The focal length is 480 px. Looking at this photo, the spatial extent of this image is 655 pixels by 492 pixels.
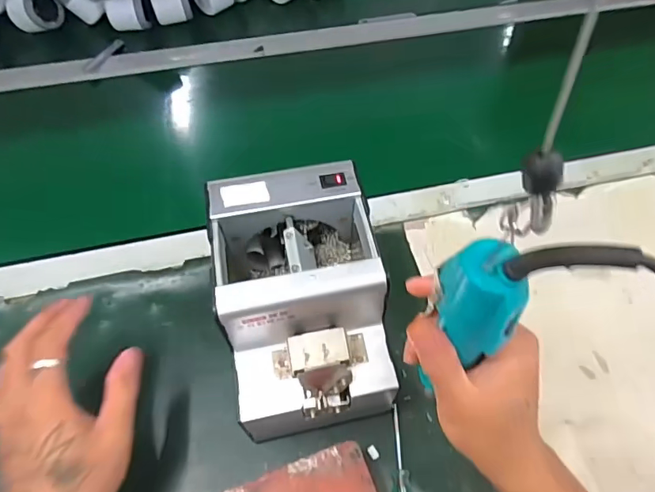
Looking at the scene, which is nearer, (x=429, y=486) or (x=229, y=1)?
(x=429, y=486)

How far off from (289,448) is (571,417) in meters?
0.261

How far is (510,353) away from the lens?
0.970ft

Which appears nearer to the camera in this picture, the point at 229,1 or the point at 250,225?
the point at 250,225

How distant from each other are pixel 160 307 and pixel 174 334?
0.037 metres

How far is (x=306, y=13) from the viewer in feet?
2.756

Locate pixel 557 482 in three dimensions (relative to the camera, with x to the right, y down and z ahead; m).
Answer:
(0.152, 0.155, 0.313)

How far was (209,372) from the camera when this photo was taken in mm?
458

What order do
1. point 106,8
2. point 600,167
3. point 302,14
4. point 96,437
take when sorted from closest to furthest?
point 96,437, point 600,167, point 106,8, point 302,14

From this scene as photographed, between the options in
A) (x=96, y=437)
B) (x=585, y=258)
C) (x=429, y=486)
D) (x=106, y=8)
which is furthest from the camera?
(x=106, y=8)

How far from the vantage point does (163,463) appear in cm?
42.1

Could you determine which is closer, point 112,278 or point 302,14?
point 112,278

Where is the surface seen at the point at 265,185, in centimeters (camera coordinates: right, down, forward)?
(-5.0, -5.0, 39.2)

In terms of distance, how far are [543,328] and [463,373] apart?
221 millimetres

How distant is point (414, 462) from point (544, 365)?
16.4cm

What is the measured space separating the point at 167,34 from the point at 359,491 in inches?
29.16

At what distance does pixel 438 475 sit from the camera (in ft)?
1.318

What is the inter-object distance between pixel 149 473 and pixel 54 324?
149mm

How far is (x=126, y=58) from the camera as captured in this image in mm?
730

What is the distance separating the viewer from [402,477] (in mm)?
398

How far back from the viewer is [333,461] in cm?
37.8

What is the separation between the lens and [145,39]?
789 mm

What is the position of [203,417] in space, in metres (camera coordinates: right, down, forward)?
(-0.110, 0.153, 0.441)
